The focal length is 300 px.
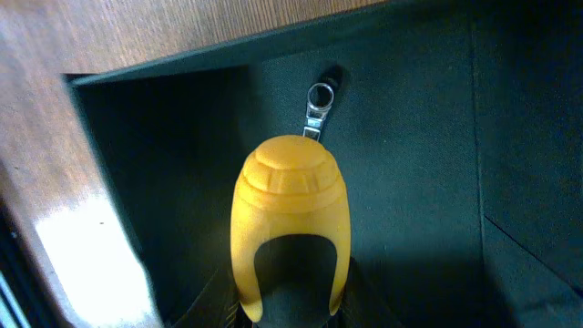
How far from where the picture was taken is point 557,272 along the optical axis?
125 mm

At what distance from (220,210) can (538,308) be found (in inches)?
7.24

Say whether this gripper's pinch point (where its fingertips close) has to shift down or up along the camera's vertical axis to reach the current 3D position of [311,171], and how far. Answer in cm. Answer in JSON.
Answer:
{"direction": "up", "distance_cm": 3.3}

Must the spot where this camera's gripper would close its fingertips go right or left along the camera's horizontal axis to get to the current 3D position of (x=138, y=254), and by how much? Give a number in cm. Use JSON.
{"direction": "left", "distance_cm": 6.9}

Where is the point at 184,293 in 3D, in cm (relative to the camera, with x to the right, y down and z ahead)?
(-5.8, 7.2, 16.2)

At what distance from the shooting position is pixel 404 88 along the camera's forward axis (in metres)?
0.174

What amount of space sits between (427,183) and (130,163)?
0.169m

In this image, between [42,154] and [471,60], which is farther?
[42,154]

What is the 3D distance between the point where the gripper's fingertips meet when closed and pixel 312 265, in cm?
3.2

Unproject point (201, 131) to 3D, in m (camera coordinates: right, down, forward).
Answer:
(-0.058, -0.021, 0.196)

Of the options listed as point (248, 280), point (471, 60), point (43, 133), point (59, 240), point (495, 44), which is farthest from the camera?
point (59, 240)

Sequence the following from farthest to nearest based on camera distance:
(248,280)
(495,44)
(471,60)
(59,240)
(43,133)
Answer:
1. (59,240)
2. (43,133)
3. (471,60)
4. (495,44)
5. (248,280)

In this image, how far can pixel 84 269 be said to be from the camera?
247 mm

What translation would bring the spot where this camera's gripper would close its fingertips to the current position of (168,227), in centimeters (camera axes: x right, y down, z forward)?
(-6.4, -0.1, 6.2)

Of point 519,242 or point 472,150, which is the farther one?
point 472,150

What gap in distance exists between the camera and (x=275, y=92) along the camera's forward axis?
0.605 ft

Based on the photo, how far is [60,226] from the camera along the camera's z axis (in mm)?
238

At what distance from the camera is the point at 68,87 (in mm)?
115

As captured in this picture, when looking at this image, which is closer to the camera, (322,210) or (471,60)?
(322,210)

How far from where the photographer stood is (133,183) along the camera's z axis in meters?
0.138

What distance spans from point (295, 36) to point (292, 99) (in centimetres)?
6.8

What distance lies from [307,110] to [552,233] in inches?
5.17

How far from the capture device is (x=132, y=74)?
122 mm

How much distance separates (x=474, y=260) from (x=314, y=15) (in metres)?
0.187

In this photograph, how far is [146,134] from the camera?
150 mm

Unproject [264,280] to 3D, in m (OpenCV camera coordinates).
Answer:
(-0.005, 0.026, 0.066)

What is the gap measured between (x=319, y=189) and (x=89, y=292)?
27.9 cm
